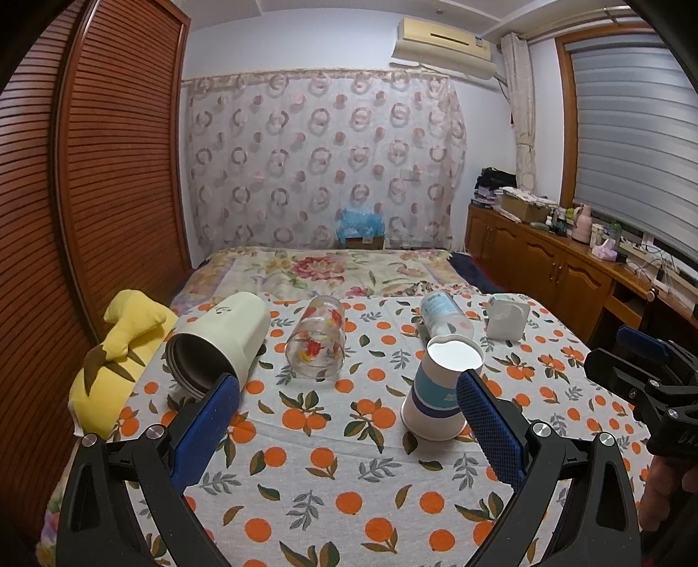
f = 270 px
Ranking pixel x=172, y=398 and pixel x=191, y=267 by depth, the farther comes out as pixel x=191, y=267.
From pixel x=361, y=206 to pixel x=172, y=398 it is 6.9 feet.
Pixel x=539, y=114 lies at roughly 4.9 feet from the camera.
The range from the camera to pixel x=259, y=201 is 6.7 feet.
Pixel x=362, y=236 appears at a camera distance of 6.8 feet.
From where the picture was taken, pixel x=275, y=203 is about 6.8 feet away.
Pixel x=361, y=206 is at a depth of 7.1 feet.
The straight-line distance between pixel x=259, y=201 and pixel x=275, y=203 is 0.4 feet.
